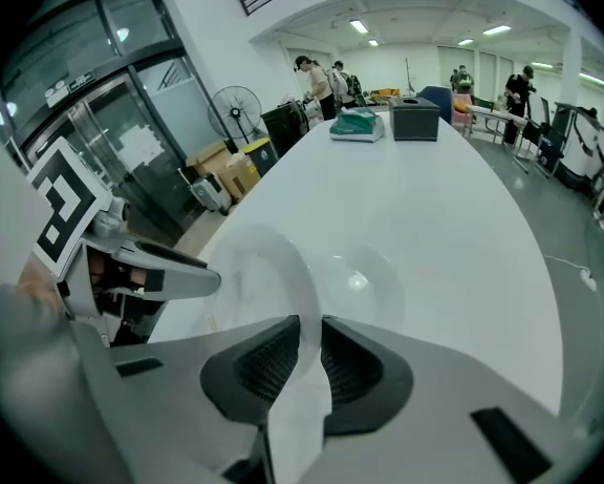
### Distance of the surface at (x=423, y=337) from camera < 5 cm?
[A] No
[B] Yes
A

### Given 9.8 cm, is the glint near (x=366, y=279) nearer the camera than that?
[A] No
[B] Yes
A

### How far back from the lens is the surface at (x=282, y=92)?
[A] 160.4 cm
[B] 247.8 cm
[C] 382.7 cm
B

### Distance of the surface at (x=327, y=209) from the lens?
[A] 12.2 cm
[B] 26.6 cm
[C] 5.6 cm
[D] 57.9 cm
B

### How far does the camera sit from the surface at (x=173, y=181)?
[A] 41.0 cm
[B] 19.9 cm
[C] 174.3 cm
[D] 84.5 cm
C

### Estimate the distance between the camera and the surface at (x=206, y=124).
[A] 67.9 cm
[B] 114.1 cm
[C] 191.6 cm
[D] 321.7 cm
C

